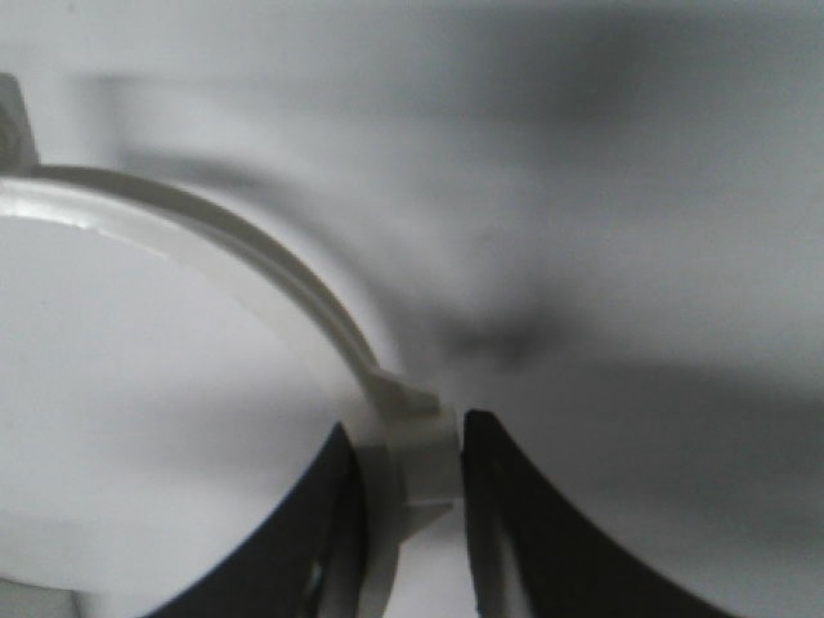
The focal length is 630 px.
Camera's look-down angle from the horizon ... 73 deg
